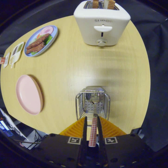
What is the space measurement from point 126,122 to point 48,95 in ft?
1.13

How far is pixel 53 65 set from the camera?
0.879ft

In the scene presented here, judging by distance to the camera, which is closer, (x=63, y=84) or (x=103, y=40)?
(x=103, y=40)

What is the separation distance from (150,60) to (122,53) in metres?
0.66

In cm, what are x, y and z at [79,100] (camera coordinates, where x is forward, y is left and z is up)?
(19.8, 1.4, -4.9)

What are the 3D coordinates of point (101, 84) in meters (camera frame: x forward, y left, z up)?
(0.243, -0.058, -0.001)

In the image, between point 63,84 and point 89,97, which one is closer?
point 89,97

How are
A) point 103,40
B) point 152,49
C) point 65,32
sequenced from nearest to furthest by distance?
point 103,40, point 65,32, point 152,49

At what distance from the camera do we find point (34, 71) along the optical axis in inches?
11.24

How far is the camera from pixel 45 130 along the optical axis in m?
0.30

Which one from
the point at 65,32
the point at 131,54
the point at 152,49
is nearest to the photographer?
the point at 131,54

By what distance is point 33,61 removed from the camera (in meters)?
0.28

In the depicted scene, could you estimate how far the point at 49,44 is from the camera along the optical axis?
24.1 cm

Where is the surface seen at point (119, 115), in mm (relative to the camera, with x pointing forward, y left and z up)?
(234, -131, -137)

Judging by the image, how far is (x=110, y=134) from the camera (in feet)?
0.23

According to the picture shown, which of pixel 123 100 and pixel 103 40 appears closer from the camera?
pixel 103 40

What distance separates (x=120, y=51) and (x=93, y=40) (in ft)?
0.36

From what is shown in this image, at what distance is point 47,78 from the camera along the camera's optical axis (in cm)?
27.7

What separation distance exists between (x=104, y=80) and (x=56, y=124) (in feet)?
1.00

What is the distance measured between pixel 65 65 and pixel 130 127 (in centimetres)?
39.4

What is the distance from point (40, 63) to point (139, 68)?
398 mm

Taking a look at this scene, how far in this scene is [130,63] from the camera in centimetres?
21.9

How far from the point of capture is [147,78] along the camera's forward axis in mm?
210
